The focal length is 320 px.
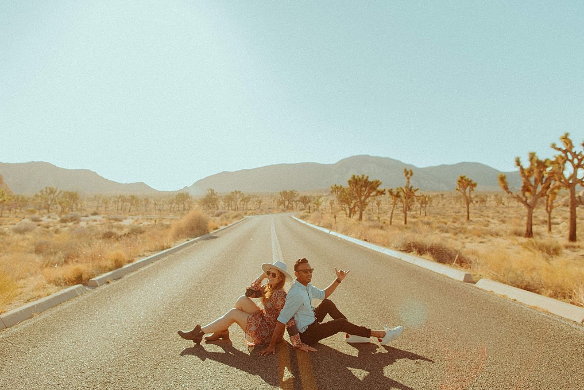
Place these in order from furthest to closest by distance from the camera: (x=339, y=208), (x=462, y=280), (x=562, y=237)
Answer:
(x=339, y=208), (x=562, y=237), (x=462, y=280)

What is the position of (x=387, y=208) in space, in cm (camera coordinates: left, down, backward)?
(-2290, 317, -7742)

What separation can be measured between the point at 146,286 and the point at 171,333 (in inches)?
136

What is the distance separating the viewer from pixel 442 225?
3347 cm

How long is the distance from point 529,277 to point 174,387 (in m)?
8.53

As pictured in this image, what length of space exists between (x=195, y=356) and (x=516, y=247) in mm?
21279

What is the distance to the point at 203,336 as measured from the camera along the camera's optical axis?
469 centimetres

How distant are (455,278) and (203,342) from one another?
7310mm

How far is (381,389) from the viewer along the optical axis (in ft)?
10.9

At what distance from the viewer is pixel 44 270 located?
8754mm

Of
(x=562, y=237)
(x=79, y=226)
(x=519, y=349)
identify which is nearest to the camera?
(x=519, y=349)

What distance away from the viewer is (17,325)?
17.1 ft

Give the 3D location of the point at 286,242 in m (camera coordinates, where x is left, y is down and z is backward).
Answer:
(0.36, 2.67, -17.97)

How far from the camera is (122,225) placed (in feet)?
116

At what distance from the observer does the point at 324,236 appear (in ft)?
71.6

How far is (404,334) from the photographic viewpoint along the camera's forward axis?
495 centimetres

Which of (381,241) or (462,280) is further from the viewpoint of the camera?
(381,241)

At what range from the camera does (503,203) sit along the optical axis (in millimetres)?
74904

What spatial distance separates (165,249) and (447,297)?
11497 millimetres

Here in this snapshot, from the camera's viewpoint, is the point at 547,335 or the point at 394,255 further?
the point at 394,255

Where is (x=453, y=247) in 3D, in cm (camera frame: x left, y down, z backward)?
(-671, 221, -1355)

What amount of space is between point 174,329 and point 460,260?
10338mm

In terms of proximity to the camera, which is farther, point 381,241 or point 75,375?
point 381,241
